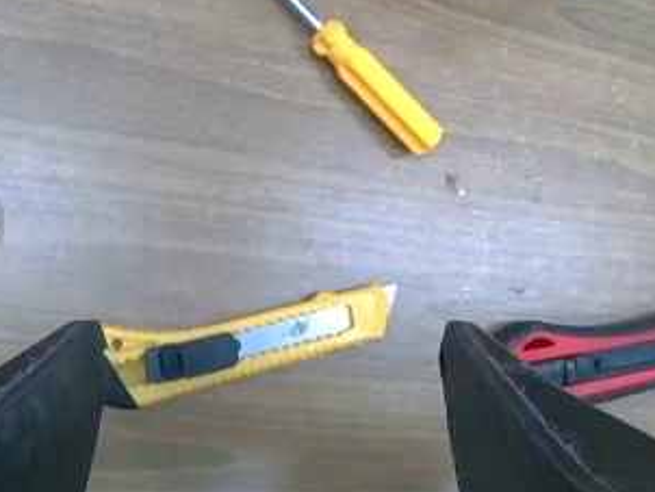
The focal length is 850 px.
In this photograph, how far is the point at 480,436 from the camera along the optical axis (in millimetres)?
122

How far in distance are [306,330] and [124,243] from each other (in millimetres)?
80

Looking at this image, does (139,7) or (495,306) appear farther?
(495,306)

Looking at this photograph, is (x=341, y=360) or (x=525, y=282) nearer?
(x=341, y=360)

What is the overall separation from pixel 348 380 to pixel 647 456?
27.6 cm

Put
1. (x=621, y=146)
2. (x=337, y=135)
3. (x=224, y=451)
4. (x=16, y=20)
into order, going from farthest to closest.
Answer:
(x=621, y=146), (x=337, y=135), (x=224, y=451), (x=16, y=20)

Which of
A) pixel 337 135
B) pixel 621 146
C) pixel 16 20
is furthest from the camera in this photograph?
pixel 621 146

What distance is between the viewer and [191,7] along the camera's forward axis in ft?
1.126

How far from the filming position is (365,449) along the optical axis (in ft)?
1.183

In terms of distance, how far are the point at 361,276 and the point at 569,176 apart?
0.382ft

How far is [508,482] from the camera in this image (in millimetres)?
105

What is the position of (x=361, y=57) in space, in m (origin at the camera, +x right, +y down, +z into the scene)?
(0.014, -0.078, 0.351)

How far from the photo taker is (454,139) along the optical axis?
1.255 ft

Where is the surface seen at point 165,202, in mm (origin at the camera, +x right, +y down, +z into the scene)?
(-64, -17, 336)

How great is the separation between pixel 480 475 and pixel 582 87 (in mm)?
323

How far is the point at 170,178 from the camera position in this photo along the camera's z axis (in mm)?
337

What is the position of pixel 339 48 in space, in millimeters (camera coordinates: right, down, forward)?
(5, -82, 350)

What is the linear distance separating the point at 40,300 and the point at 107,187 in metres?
0.050

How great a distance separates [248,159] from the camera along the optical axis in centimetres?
34.8

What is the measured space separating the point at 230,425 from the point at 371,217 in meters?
0.105

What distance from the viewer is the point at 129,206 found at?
33.1cm

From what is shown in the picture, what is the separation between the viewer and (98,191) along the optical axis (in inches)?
12.87

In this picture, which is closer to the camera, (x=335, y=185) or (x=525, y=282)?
(x=335, y=185)
